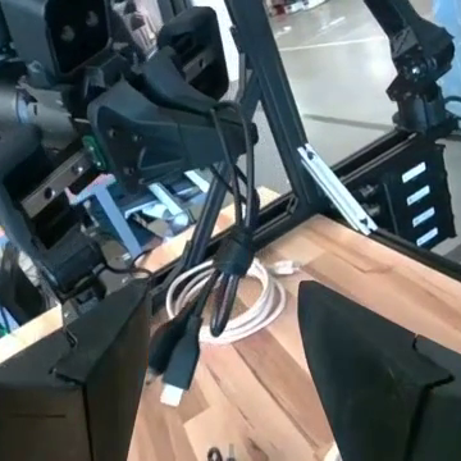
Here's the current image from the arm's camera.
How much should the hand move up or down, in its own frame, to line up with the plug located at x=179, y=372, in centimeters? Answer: 6.4cm down
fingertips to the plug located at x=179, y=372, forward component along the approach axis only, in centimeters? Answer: 5.4cm
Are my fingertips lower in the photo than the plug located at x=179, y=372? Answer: no
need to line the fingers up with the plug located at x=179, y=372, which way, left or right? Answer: left
